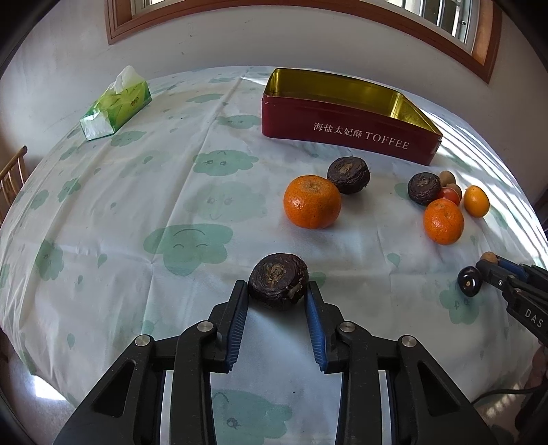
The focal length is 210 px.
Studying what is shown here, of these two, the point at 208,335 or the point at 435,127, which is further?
the point at 435,127

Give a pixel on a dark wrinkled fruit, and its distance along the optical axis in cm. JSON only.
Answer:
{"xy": [278, 281], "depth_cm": 11.1}

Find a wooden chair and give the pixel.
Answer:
(14,175)

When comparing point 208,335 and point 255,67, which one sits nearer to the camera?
point 208,335

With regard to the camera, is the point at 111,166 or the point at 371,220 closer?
the point at 371,220

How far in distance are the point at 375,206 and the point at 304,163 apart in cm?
8.1

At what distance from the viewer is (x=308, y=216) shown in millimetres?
139

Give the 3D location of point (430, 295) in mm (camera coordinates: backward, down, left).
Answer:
(-127, 50, -122)

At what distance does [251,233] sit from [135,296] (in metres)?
0.098

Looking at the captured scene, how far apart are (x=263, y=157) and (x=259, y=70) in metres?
0.407

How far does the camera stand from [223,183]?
0.181 metres

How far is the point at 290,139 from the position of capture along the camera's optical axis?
22.7cm

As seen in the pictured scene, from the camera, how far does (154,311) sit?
4.57 inches

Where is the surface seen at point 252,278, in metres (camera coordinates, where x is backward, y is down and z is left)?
(-0.118, 0.027, 0.013)

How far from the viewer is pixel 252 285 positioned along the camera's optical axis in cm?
11.6

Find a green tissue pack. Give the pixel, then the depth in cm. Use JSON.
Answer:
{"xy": [116, 104], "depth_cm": 23.6}

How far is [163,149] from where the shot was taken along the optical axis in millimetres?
215

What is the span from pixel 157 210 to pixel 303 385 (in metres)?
0.173

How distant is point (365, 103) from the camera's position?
12.17 inches

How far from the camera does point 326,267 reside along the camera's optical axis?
13.9 cm
